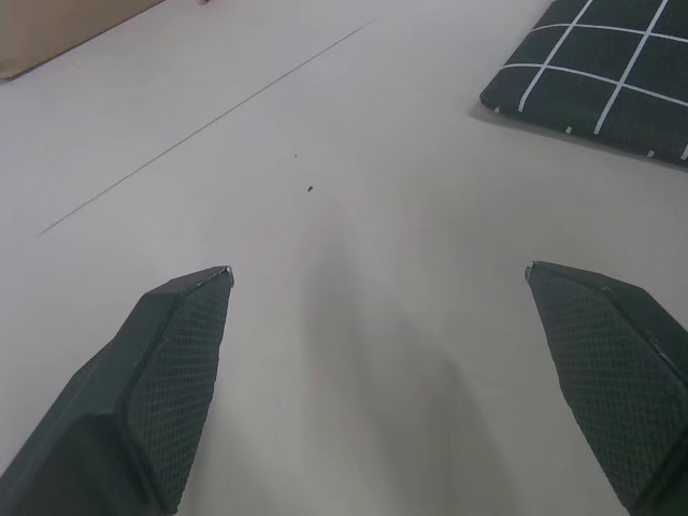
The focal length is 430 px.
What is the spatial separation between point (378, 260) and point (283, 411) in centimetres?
6.4

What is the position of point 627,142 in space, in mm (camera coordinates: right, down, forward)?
(117, -49, 173)

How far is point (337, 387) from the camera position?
13.4 cm

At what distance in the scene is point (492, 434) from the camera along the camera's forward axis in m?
0.115

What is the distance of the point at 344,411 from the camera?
0.421 ft

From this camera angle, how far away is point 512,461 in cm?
11.0

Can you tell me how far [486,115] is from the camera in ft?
0.682

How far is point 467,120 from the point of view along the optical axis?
0.679 ft

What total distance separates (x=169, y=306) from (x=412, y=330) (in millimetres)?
89

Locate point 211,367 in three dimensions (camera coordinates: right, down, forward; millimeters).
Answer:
(-27, 22, 85)

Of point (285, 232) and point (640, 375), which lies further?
point (285, 232)

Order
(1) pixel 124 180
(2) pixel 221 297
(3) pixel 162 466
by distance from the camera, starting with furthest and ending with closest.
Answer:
(1) pixel 124 180 → (2) pixel 221 297 → (3) pixel 162 466

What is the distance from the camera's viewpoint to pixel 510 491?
0.105 metres

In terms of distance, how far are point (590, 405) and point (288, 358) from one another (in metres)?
0.091

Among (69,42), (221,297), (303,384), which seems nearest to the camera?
(221,297)

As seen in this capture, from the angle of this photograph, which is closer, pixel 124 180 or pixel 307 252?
pixel 307 252

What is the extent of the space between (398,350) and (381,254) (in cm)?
4.0

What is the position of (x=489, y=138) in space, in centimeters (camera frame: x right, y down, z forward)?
(6.8, -5.7, 19.8)

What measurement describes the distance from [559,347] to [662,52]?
17.9 cm

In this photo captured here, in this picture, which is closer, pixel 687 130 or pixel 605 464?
pixel 605 464

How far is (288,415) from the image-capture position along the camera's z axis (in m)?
0.129

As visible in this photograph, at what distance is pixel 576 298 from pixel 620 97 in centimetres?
14.5

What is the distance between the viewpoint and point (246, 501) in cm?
11.2
